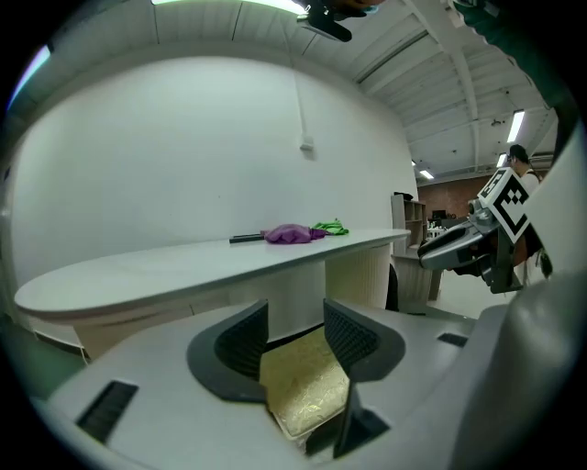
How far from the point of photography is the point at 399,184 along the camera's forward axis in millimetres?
1327

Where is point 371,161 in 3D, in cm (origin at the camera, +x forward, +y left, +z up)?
(110.8, -73.3, 67.6)

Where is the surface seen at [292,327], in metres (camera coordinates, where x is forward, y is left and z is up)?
(0.783, 0.008, -0.599)

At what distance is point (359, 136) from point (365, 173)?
0.388m

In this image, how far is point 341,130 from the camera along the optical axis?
37.79 inches

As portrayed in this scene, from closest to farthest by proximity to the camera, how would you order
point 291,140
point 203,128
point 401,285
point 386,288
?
point 386,288, point 203,128, point 291,140, point 401,285

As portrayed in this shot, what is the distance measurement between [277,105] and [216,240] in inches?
37.28

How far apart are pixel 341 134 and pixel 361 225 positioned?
0.763m

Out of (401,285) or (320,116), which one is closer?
(320,116)

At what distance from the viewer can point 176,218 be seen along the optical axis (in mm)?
543

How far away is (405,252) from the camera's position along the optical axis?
1.123 meters

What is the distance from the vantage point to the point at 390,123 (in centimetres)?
136.6

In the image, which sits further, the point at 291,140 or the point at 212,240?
the point at 291,140

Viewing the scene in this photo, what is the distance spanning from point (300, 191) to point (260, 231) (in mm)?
340

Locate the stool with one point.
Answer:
(306, 386)

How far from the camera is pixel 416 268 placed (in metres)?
1.013

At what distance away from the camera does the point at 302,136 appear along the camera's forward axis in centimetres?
79.7

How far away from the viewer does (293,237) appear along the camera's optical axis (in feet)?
1.177
